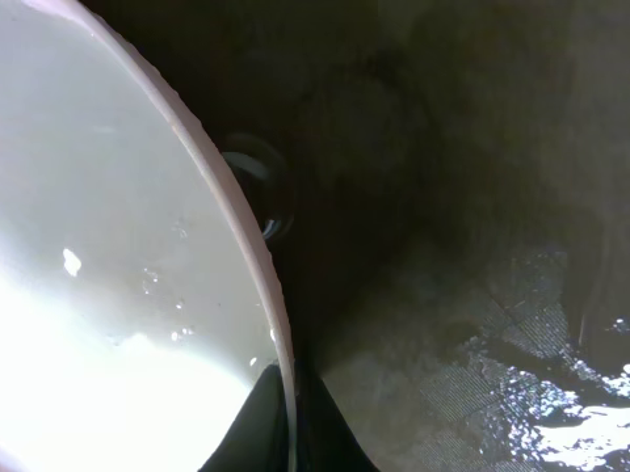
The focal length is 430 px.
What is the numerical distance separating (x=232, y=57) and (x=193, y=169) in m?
0.024

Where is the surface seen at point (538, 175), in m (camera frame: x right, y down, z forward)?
(0.038, -0.010, 0.075)

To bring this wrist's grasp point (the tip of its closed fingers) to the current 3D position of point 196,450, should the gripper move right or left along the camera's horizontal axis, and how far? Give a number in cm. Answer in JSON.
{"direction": "left", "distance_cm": 2.8}

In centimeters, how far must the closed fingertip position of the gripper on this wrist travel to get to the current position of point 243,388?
1.6

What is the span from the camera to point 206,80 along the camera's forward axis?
8.5 cm

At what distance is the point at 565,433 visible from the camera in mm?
89

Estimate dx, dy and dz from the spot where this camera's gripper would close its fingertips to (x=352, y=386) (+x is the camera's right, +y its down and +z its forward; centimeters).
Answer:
(1.4, 0.1, 0.6)

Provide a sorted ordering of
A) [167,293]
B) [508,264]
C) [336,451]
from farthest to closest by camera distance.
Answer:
[167,293], [508,264], [336,451]

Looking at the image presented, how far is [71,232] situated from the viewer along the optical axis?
0.353ft

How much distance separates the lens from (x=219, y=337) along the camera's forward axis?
10.3 cm

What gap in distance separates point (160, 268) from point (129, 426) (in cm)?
5.9

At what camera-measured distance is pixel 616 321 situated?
0.262 ft

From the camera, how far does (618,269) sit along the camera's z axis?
7.7cm

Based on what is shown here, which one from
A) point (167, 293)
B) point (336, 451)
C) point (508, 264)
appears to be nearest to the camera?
point (336, 451)

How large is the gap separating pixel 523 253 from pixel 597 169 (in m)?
0.018

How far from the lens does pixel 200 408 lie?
0.113m

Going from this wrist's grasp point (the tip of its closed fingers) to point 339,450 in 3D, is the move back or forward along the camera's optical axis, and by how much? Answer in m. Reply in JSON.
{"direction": "back", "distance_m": 0.034}

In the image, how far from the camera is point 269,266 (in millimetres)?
92

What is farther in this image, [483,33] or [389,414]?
[389,414]

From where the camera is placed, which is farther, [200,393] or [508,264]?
[200,393]

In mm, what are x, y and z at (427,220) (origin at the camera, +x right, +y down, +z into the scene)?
(21, -3, 83)

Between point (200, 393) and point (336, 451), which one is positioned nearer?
point (336, 451)

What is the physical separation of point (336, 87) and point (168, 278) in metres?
0.060

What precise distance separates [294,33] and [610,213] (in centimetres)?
6.3

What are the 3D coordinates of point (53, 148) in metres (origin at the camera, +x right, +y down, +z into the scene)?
(-0.064, -0.021, 0.100)

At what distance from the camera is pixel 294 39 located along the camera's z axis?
78 millimetres

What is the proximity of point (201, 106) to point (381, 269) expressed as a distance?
0.165ft
